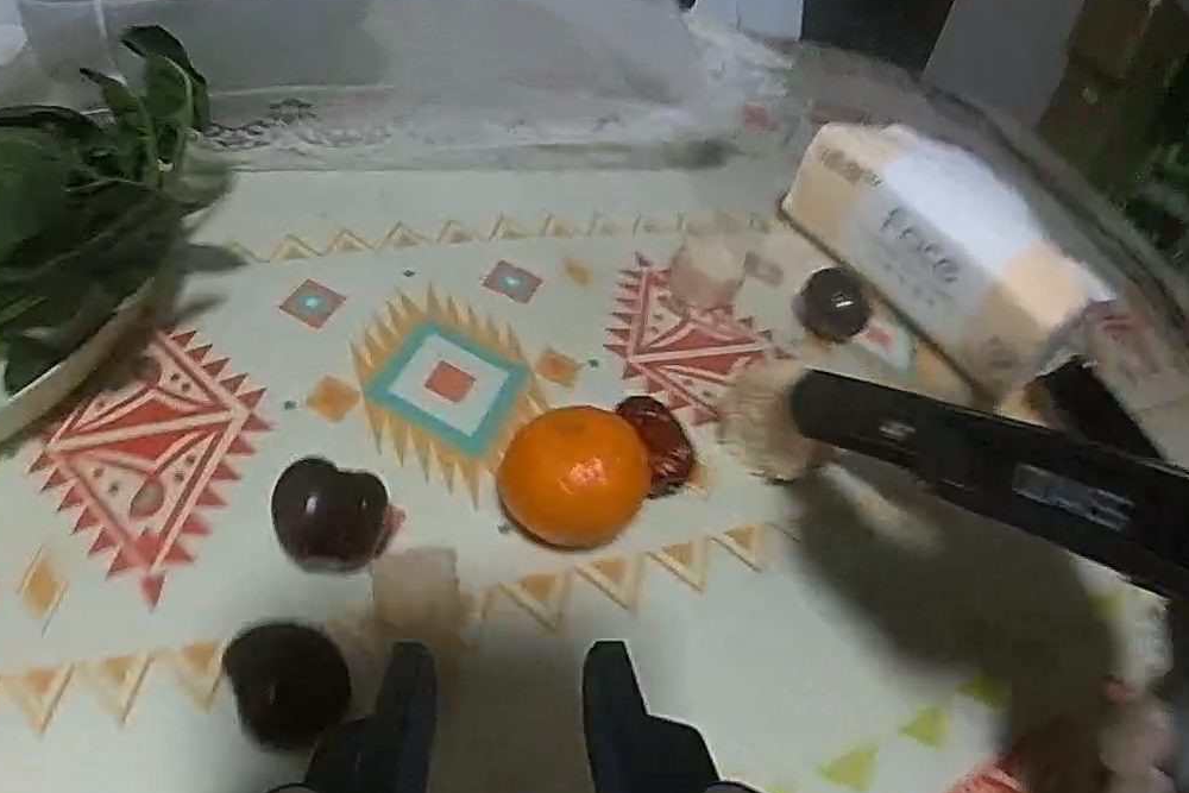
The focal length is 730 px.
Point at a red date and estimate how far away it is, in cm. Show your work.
Pixel: (661, 430)
Edges: (640, 394), (679, 487)
Size in pixels = sqrt((679 - 640)^2 + (487 - 394)^2) = 101 px
True size ≈ 2.9 cm
Distance from the camera = focal length * true size / size in pixels = 730 * 2.9 / 101 = 21.0 cm
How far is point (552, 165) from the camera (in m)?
0.31
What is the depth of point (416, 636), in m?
0.17
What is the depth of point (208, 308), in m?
0.22
